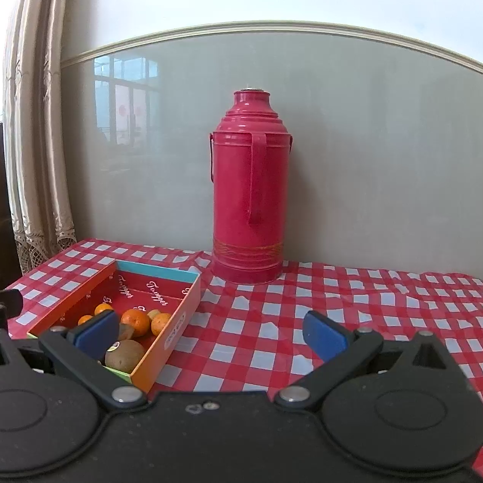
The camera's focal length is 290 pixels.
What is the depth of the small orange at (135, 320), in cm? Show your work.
Actual span: about 4.3 cm
Edges: (127, 310), (146, 333)
Apparent span = sqrt((146 - 127)^2 + (333 - 310)^2) = 30 px
Distance = focal length * actual span / apparent span = 290 * 4.3 / 30 = 41.6 cm
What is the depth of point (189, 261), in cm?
61.2
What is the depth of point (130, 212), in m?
0.753
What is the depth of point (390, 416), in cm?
4.2
